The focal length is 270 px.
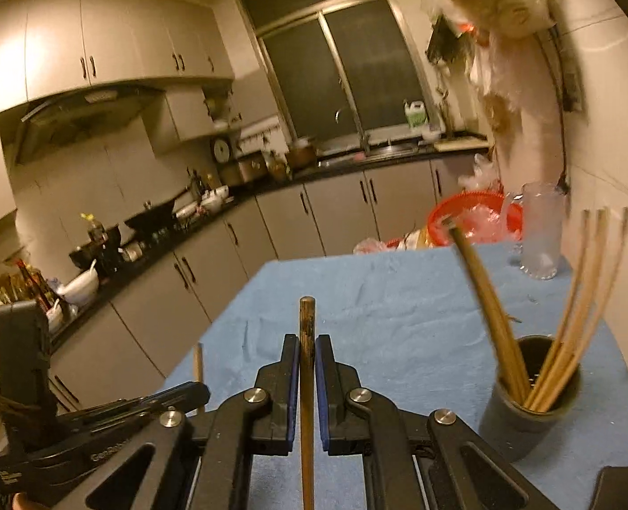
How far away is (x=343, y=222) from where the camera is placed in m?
1.630

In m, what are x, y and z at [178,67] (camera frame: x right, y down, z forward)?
(-0.852, -1.232, 1.300)

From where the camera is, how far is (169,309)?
105.7 cm

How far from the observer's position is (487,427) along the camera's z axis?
0.177 m

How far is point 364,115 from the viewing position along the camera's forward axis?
1854mm

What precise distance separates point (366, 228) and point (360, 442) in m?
1.574

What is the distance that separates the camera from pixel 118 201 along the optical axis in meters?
1.311

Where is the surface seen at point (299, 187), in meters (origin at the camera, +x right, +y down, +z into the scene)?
(-0.082, -0.402, 1.604)

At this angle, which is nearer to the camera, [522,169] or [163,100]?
[522,169]

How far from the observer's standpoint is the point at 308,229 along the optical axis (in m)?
1.729

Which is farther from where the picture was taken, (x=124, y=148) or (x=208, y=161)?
(x=208, y=161)

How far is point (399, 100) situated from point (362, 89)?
284 mm

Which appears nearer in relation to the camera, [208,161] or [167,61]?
[167,61]

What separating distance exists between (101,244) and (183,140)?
93.5 cm

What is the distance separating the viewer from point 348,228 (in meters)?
1.639

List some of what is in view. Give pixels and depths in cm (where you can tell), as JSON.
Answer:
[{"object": "red basket", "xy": [473, 219], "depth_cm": 66.3}, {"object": "clear glass mug", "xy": [541, 232]}, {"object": "dark cup", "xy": [516, 430]}]

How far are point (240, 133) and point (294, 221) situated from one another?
1019 mm

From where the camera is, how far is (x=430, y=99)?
156.5 centimetres
